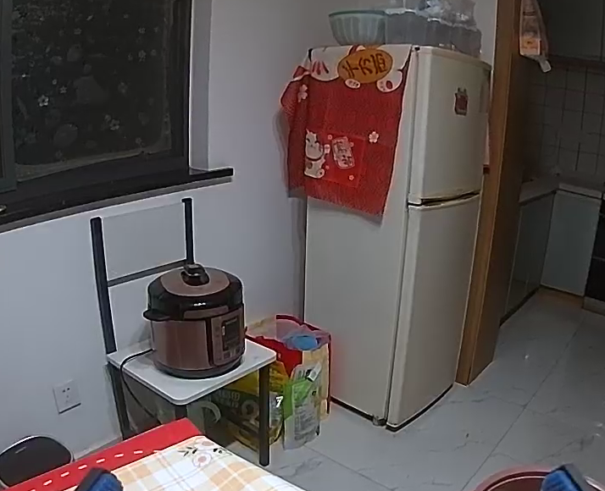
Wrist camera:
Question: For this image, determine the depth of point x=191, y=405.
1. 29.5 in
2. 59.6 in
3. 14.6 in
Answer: 2. 59.6 in

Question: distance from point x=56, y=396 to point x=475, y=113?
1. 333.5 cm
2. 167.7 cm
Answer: 2. 167.7 cm

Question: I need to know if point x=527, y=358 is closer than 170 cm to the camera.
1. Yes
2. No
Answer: 2. No

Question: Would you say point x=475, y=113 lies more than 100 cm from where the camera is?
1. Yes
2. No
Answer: 1. Yes

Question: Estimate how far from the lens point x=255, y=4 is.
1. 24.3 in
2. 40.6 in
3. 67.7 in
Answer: 3. 67.7 in

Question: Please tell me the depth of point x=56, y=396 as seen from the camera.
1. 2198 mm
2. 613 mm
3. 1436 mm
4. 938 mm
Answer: 3. 1436 mm

